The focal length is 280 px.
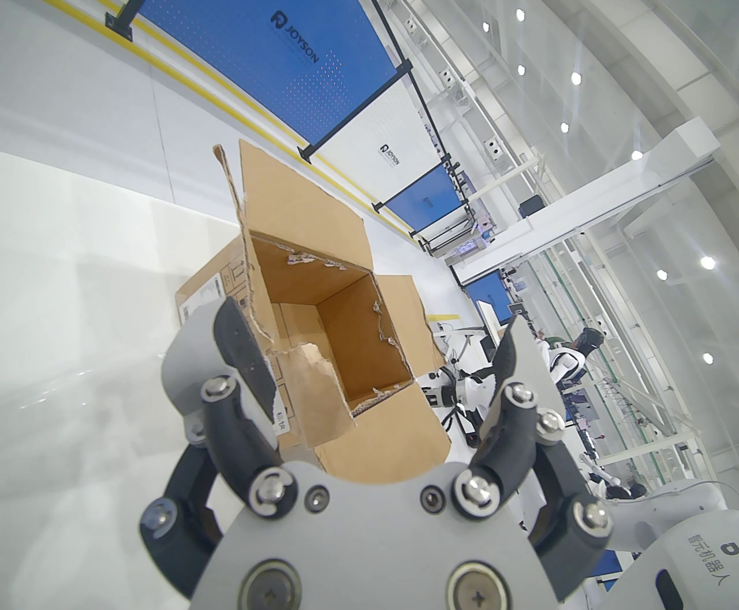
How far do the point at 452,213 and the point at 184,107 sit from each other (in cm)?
411.3

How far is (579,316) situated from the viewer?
6.960m

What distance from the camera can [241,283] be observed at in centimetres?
29.1

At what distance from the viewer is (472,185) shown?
22.227ft

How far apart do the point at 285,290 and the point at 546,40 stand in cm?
904.1

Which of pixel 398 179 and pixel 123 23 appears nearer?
pixel 123 23

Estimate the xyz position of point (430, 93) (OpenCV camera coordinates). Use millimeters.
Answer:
(1272, -4924, 6208)

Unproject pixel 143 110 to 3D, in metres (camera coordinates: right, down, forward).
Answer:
(-1.124, -0.944, 1.236)

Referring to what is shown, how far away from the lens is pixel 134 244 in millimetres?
351

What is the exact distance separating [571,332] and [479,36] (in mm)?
7839

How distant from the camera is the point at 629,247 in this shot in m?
6.711

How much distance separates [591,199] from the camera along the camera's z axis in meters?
5.530

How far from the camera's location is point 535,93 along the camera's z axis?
256.18 inches

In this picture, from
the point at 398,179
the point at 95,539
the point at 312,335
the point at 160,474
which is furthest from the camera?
the point at 398,179

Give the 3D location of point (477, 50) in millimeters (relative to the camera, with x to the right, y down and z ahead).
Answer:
(2573, -6479, 6598)

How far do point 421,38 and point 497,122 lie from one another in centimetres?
268.9

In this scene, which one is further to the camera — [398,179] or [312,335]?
[398,179]

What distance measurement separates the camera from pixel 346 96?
2.151 meters

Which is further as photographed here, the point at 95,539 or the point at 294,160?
the point at 294,160

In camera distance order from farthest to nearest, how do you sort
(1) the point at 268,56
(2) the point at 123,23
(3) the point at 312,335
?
(1) the point at 268,56 → (2) the point at 123,23 → (3) the point at 312,335

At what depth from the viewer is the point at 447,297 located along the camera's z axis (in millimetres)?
5248

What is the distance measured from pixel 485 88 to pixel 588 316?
6.479m

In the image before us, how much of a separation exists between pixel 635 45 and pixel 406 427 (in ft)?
28.242
